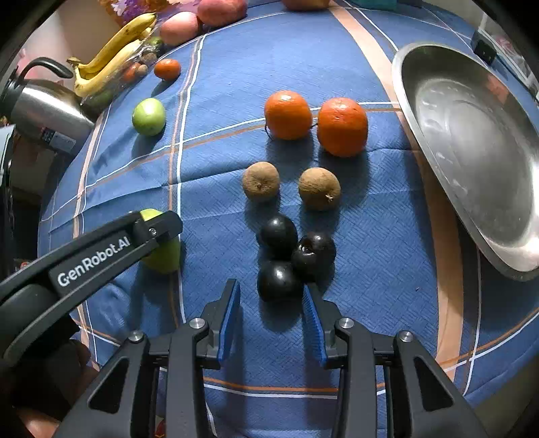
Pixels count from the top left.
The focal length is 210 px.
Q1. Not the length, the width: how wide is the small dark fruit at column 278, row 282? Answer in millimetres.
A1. about 24mm

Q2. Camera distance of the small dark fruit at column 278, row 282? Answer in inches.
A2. about 4.5in

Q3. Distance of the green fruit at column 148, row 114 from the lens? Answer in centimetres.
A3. about 15.7cm

